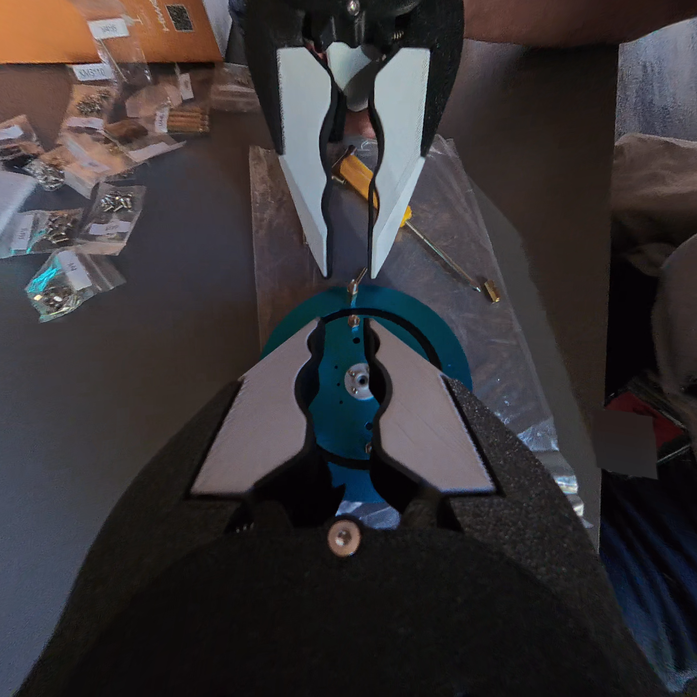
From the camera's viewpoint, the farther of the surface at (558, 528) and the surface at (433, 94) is the surface at (433, 94).
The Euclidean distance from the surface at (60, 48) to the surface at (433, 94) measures 36.0 cm.
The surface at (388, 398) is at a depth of 8.9 cm.
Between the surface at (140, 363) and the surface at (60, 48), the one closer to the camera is the surface at (140, 363).
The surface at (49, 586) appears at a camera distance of 15.5 cm.
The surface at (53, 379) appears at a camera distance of 18.8 cm.
